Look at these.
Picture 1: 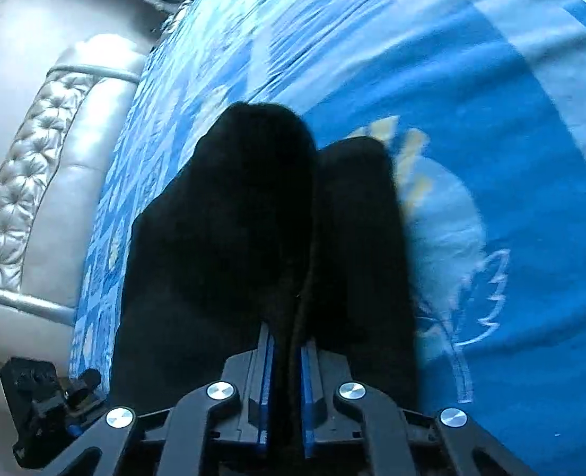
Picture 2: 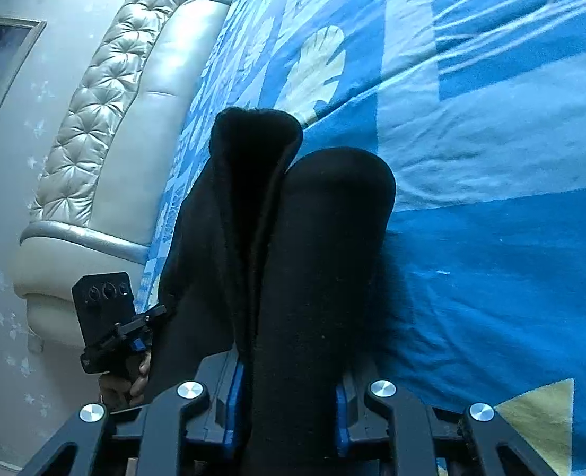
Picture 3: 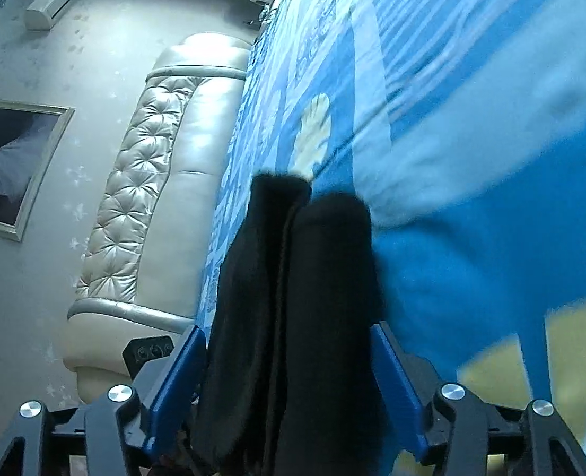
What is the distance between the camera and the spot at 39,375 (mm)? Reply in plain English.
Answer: The spot at 39,375 is at a depth of 1210 mm.
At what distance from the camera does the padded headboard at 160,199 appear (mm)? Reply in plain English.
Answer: The camera is separated from the padded headboard at 160,199 by 1340 mm.
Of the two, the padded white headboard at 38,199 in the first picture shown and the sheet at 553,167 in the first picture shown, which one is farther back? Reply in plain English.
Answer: Of the padded white headboard at 38,199 in the first picture shown and the sheet at 553,167 in the first picture shown, the more distant from the viewpoint is the padded white headboard.
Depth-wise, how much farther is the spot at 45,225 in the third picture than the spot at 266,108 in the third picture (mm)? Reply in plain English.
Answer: From the camera, the spot at 45,225 in the third picture is more distant than the spot at 266,108 in the third picture by 729 mm.
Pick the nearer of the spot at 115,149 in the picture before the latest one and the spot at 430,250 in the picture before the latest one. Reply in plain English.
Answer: Of the spot at 115,149 in the picture before the latest one and the spot at 430,250 in the picture before the latest one, the lower depth value goes to the spot at 430,250 in the picture before the latest one.
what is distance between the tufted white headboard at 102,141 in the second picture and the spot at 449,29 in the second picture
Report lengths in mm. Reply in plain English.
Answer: The 3D distance between the tufted white headboard at 102,141 in the second picture and the spot at 449,29 in the second picture comes to 1345 mm.
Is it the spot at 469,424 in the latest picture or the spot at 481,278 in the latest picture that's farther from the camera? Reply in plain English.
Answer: Measured from the camera, the farther of the spot at 469,424 in the latest picture and the spot at 481,278 in the latest picture is the spot at 481,278 in the latest picture.
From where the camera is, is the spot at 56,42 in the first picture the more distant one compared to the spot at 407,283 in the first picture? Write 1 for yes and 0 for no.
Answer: 1
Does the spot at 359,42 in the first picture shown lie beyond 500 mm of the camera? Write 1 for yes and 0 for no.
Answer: 0
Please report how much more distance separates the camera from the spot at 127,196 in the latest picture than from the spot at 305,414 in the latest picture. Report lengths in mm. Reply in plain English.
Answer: The additional distance from the camera to the spot at 127,196 in the latest picture, beyond the spot at 305,414 in the latest picture, is 1249 mm.
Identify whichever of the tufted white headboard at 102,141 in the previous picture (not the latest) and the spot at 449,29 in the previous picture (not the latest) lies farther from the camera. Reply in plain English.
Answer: Of the pair the tufted white headboard at 102,141 in the previous picture (not the latest) and the spot at 449,29 in the previous picture (not the latest), the one farther out is the tufted white headboard at 102,141 in the previous picture (not the latest).
